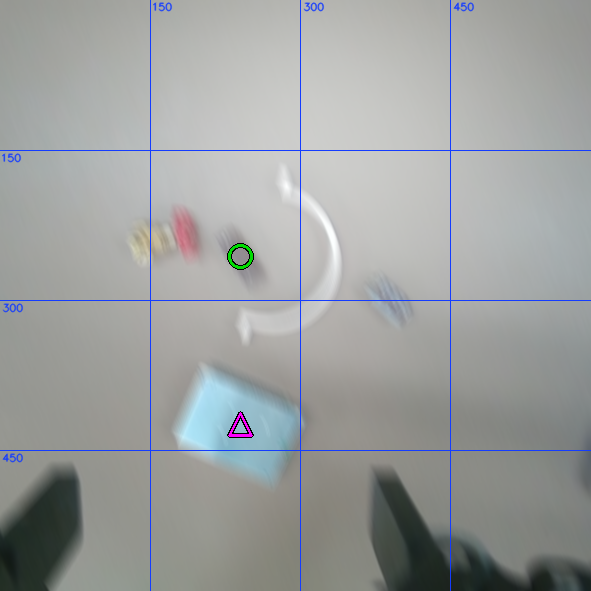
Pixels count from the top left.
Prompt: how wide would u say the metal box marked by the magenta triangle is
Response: 13.3 centimeters.

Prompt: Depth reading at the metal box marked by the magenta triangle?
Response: 59.4 centimeters.

